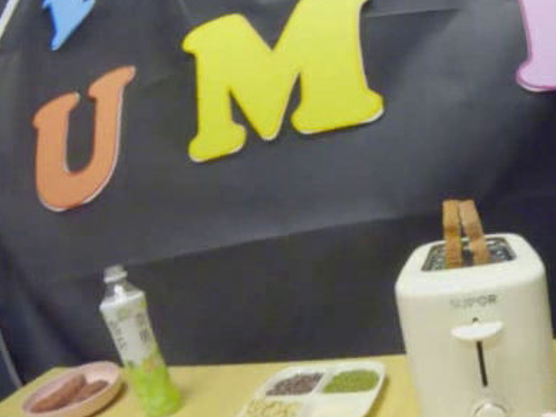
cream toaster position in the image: (474, 337)
